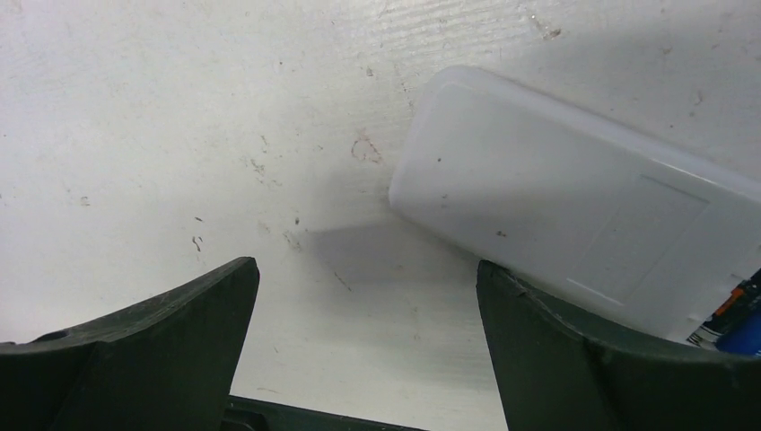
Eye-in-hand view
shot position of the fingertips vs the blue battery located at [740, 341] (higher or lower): higher
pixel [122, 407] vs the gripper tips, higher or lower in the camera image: lower
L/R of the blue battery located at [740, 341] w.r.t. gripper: right
